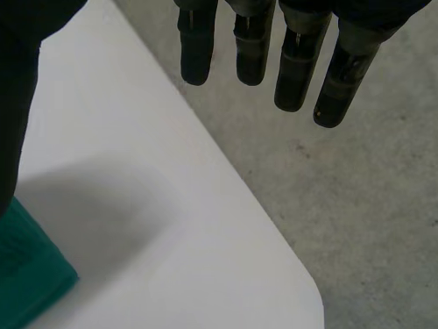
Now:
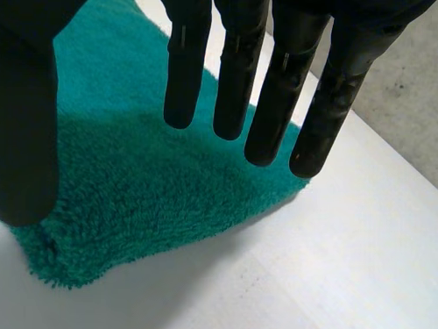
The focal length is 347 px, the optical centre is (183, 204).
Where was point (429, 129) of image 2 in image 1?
[233, 107]
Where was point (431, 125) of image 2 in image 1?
[235, 103]
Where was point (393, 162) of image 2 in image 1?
[192, 135]
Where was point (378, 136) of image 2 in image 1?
[187, 106]
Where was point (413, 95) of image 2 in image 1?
[222, 68]
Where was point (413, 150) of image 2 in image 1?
[218, 127]
